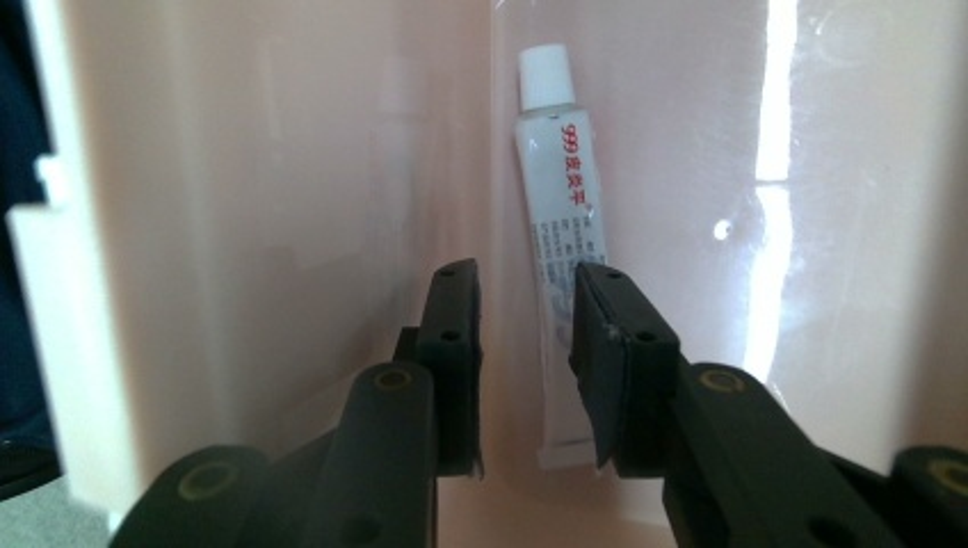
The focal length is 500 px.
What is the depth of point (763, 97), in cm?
13.8
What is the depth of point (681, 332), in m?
0.157
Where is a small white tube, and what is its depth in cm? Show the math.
Position in the image: (560, 240)
Endpoints: (550, 47), (580, 461)
Apparent size = √((580 - 550)² + (461 - 47)²) = 415 px
True size ≈ 12.8 cm
Distance from the camera = focal length · true size / apparent size = 500 · 12.8 / 415 = 15.4 cm
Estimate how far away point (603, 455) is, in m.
0.084
